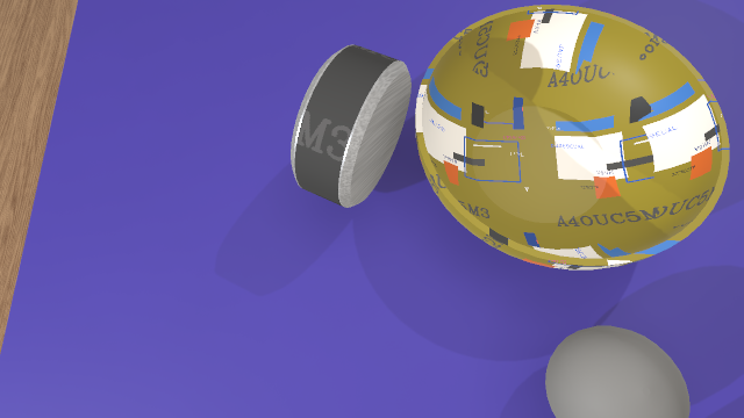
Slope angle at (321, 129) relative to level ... 37 deg
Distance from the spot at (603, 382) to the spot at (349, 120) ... 15.7 cm
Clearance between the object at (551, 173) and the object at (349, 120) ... 0.6 cm
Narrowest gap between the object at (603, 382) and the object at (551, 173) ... 2.7 cm
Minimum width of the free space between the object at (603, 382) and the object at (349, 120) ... 12.5 cm
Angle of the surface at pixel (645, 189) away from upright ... 52 deg
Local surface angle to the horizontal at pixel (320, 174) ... 68 deg
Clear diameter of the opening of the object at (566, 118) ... 15.3 cm
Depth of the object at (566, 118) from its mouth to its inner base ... 4.8 cm
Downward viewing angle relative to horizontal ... 68 deg
